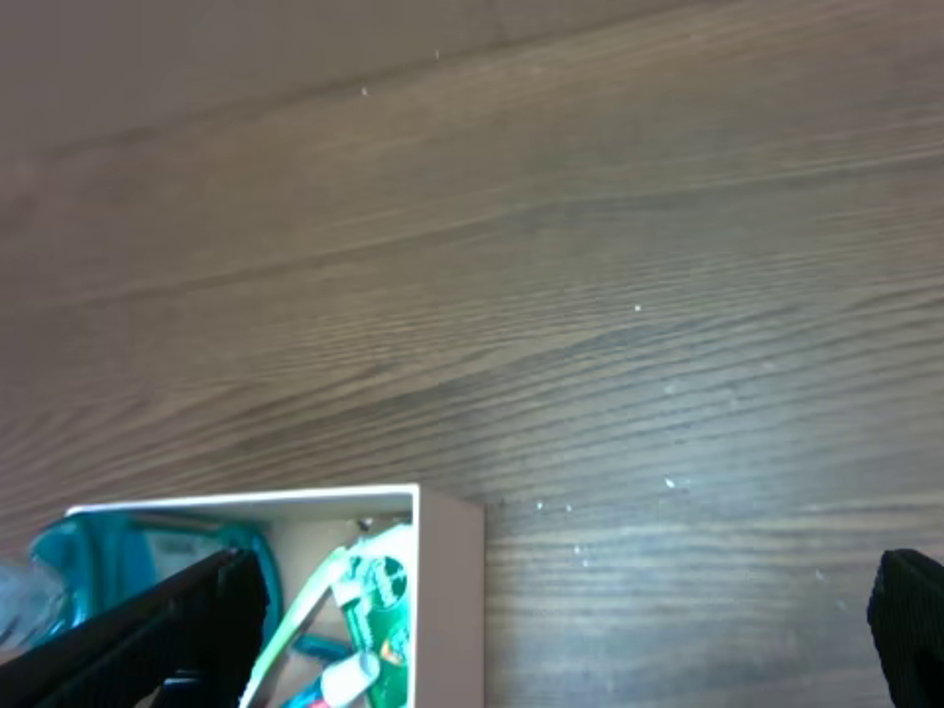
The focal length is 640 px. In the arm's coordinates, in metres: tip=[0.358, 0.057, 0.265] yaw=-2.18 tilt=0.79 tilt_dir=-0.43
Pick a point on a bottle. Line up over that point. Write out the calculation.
Bottle: at (2, 598)
Where the gripper would land: (649, 583)
Gap right in the image ≈ -0.231 m
Gap up in the image ≈ -0.008 m
Image right, in the arm's axes = (cos(yaw), sin(yaw)) = (cos(-2.18), sin(-2.18)) = (-0.572, -0.820)
Image up, in the arm's axes = (-sin(yaw), cos(yaw)) = (0.820, -0.572)
Move = gap right × image right + gap up × image up = -0.231 × (-0.572, -0.820) + (-0.008) × (0.820, -0.572) = (0.126, 0.194) m
Target = tip + move = (0.358, 0.057) + (0.126, 0.194) = (0.484, 0.251) m
Distance to move = √(0.126² + 0.194²) = 0.231 m
Lined up to begin with (within 0.02 m)? 0.231 ≥ 0.02, so no
